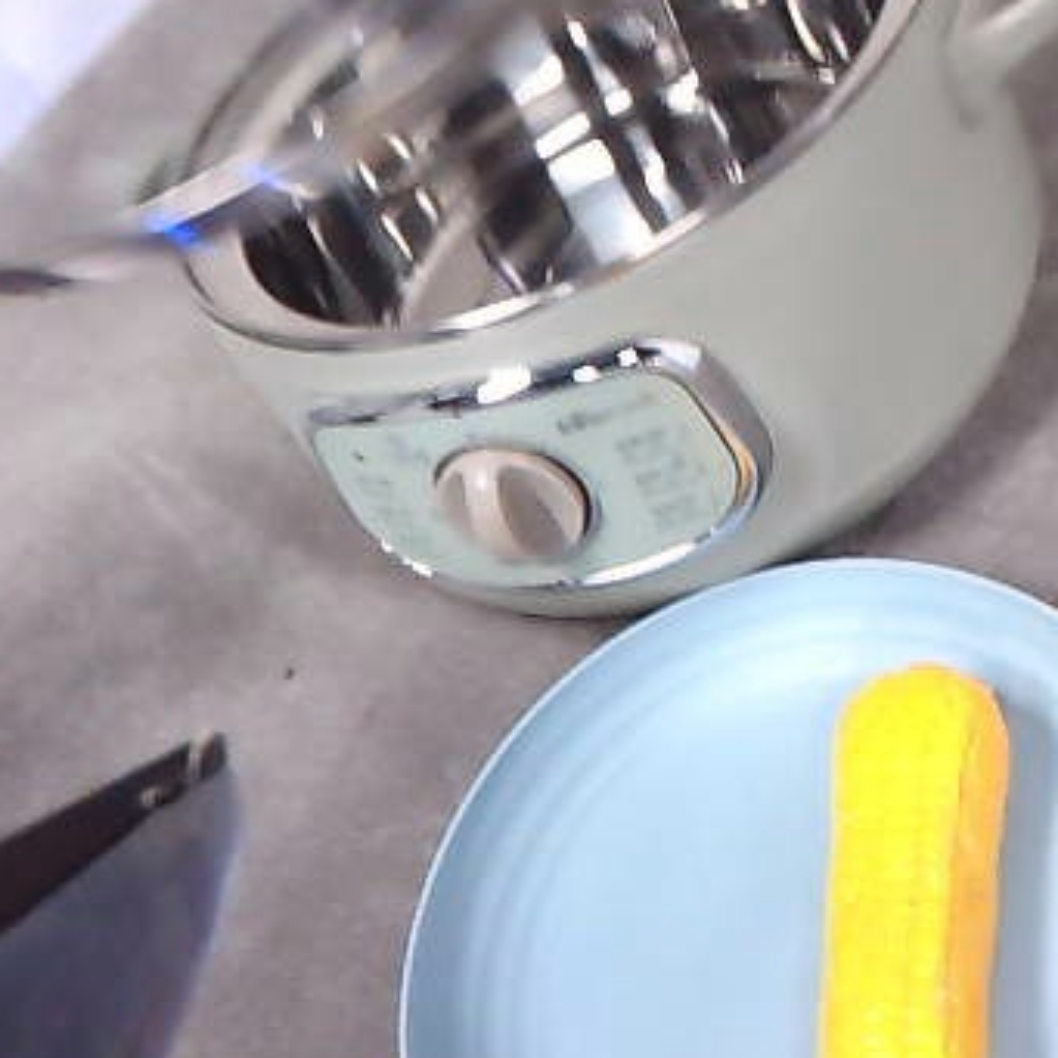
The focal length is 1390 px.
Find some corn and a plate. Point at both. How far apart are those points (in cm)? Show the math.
Corn: pixel (919, 752), depth: about 31.9 cm
Plate: pixel (609, 1000), depth: about 34.9 cm
Difference in the image plane: about 9.9 cm
Depth difference = 34.9 - 31.9 = 3.0 cm
Total distance = sqrt(difference in the image plane^2 + depth difference^2) = sqrt(9.9^2 + 3.0^2) = 10.3 cm
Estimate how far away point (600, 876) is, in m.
0.372
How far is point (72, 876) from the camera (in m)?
0.099
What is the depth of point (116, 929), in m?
0.106
